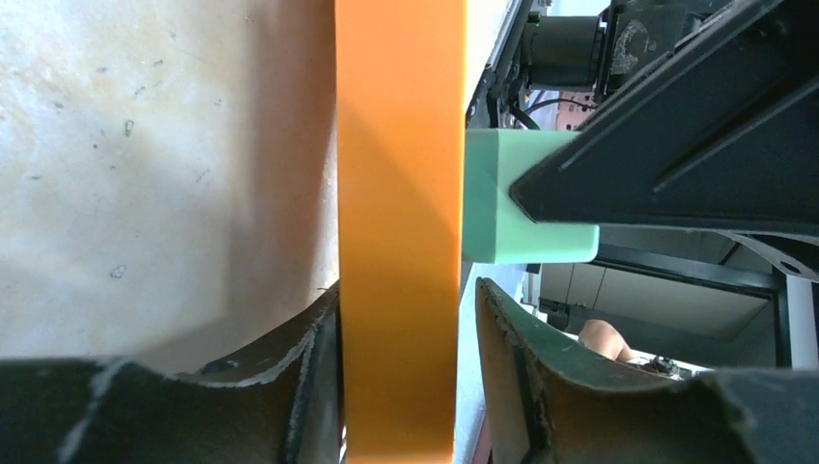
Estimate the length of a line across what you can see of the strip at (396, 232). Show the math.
Physical size ≈ 3.1 cm
Opposite edges: (339, 232), (460, 232)
Size in the image = 460 - 339 = 121 px
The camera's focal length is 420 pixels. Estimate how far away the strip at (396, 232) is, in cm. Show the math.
Depth = focal length · physical size / size in the image = 420 · 3.1 / 121 = 10.8 cm
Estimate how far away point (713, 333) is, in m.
4.46
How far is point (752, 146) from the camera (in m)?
0.10
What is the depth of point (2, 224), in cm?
6.5
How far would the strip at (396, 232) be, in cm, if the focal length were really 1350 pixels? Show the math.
Depth = focal length · physical size / size in the image = 1350 · 3.1 / 121 = 34.6 cm
